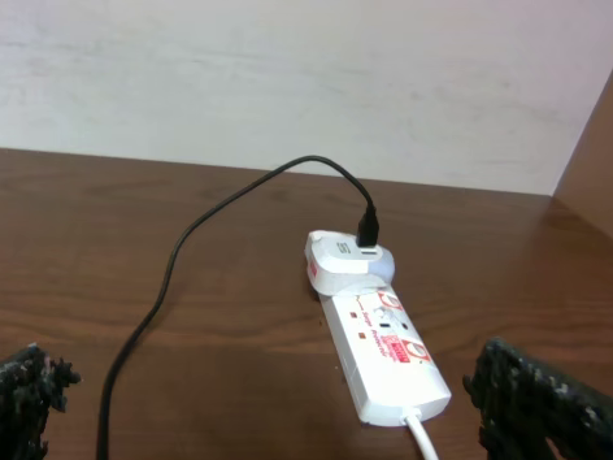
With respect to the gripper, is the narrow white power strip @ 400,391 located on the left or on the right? right
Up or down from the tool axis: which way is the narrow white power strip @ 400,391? down
